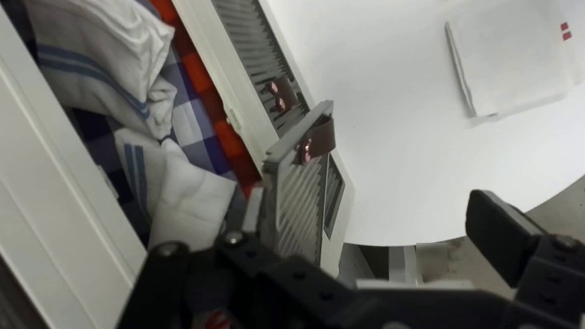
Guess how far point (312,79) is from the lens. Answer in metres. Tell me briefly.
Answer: Depth: 0.677 m.
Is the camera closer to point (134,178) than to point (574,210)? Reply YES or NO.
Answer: YES.
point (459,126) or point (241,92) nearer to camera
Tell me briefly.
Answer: I'd say point (241,92).
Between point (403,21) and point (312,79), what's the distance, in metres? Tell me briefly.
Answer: It comes to 0.185 m.
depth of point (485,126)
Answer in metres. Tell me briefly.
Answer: Estimated at 0.621 m.
